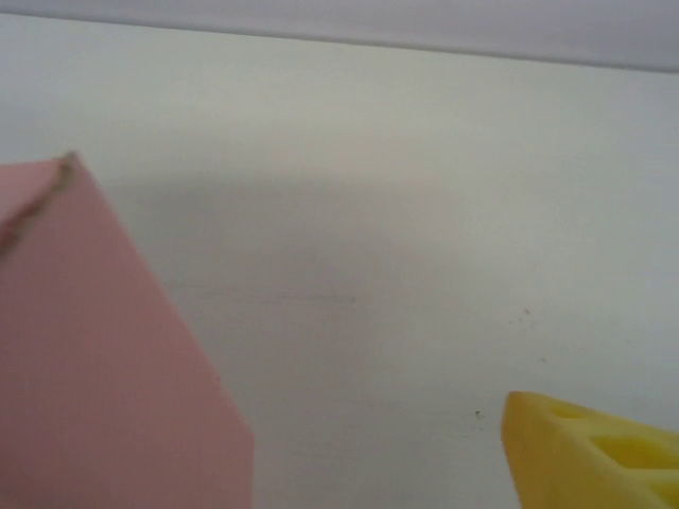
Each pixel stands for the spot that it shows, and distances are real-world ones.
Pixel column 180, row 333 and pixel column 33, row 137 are 21.4 cm apart.
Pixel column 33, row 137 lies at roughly 31.8 cm from the camera.
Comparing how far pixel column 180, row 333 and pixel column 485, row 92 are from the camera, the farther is pixel column 485, row 92.
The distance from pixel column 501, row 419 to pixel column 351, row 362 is 8.7 cm.
